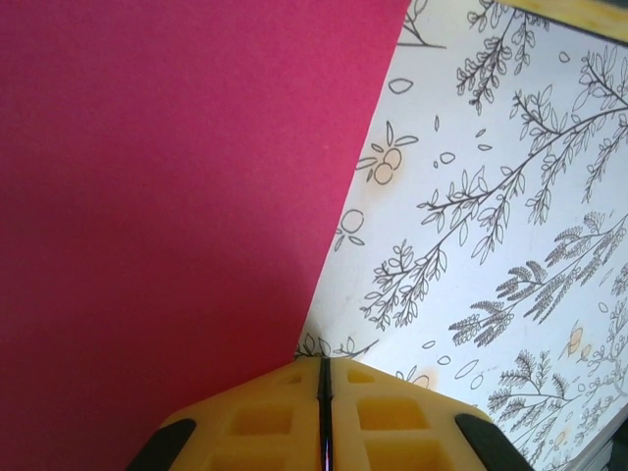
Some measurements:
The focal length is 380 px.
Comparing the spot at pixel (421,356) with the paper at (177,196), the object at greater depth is the spot at pixel (421,356).
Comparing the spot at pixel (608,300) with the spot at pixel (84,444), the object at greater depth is the spot at pixel (608,300).
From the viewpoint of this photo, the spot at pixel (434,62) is 8 cm away.
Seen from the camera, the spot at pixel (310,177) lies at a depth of 8 cm.
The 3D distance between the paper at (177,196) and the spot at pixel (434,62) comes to 6 cm.
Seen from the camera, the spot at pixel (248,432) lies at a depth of 7 cm.
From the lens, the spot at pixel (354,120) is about 8 cm away.
